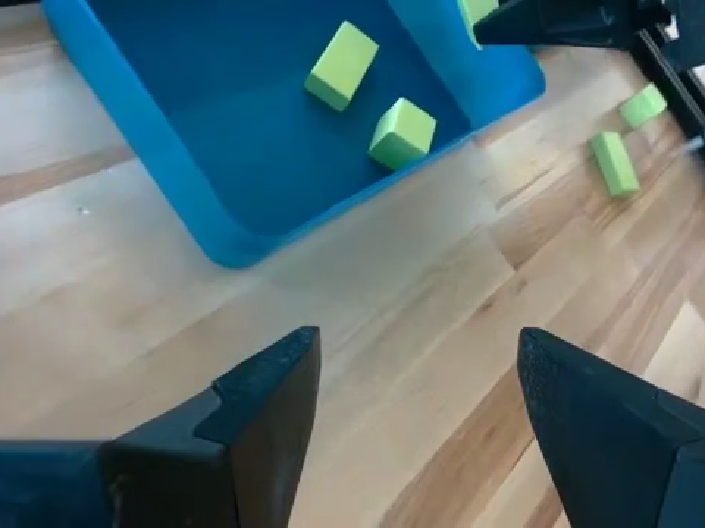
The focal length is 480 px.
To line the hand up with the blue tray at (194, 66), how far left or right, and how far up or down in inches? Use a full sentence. The sideways and vertical offset from the gripper's axis to the blue tray at (194, 66) is 5 in left and 3 in up.
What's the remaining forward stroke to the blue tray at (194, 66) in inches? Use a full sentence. The axial distance from the jaws to the blue tray at (194, 66) is 8 in.
